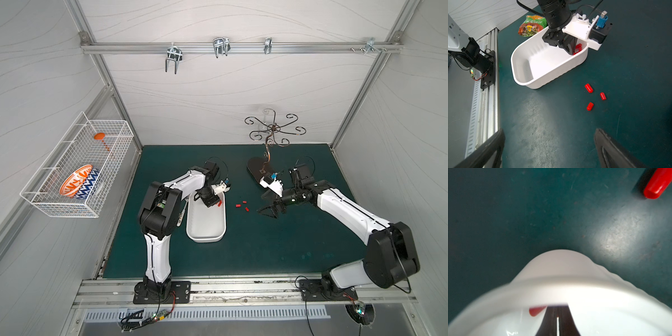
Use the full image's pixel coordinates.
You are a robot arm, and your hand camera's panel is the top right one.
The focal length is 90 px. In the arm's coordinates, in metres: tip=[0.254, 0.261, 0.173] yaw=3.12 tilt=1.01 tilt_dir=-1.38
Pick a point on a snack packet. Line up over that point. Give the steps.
Snack packet: at (531, 26)
Spot straight below the gripper: (569, 137)
Offset right in the picture ≈ -0.113 m
Offset up in the picture ≈ 0.397 m
Picture right, in the arm's axes = (cos(yaw), sin(yaw)) = (cos(3.12), sin(3.12)) = (-1.000, 0.022)
Picture up, in the arm's axes = (-sin(yaw), cos(yaw)) = (-0.022, -1.000)
Move = offset right × picture right + offset up × picture up = -0.113 × (-1.000, 0.022) + 0.397 × (-0.022, -1.000) = (0.104, -0.399) m
Target = tip + move = (0.254, 0.261) + (0.104, -0.399) = (0.358, -0.138) m
Length of the move = √(0.104² + (-0.399)²) = 0.412 m
Lined up already (within 0.02 m)? 0.412 ≥ 0.02, so no
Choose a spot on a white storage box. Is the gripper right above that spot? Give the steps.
White storage box: at (549, 78)
Spot straight below the gripper: (569, 137)
Offset right in the picture ≈ -0.040 m
Offset up in the picture ≈ 0.151 m
Picture right, in the arm's axes = (cos(yaw), sin(yaw)) = (cos(3.12), sin(3.12)) = (-1.000, 0.022)
Picture up, in the arm's axes = (-sin(yaw), cos(yaw)) = (-0.022, -1.000)
Move = offset right × picture right + offset up × picture up = -0.040 × (-1.000, 0.022) + 0.151 × (-0.022, -1.000) = (0.037, -0.152) m
Target = tip + move = (0.254, 0.261) + (0.037, -0.152) = (0.291, 0.109) m
Length of the move = √(0.037² + (-0.152)²) = 0.156 m
Lined up (within 0.02 m)? 0.156 ≥ 0.02, so no
